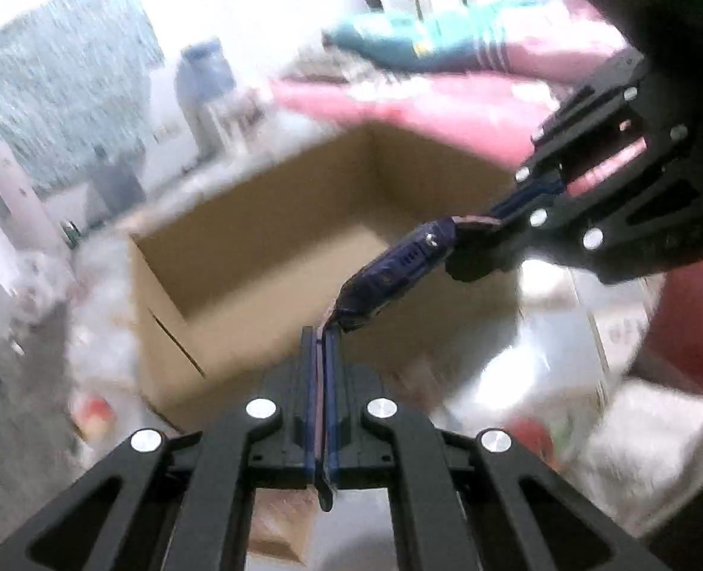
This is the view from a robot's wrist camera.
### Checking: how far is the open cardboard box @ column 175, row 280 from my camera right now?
The open cardboard box @ column 175, row 280 sits about 356 millimetres away.

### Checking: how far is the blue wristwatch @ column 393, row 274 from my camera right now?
The blue wristwatch @ column 393, row 274 sits about 110 millimetres away.

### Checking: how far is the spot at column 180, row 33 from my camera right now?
The spot at column 180, row 33 sits about 1613 millimetres away.

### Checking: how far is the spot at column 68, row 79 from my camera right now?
The spot at column 68, row 79 sits about 1335 millimetres away.

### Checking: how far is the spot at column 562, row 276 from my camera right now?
The spot at column 562, row 276 sits about 313 millimetres away.

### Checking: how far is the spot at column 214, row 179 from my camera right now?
The spot at column 214, row 179 sits about 649 millimetres away.

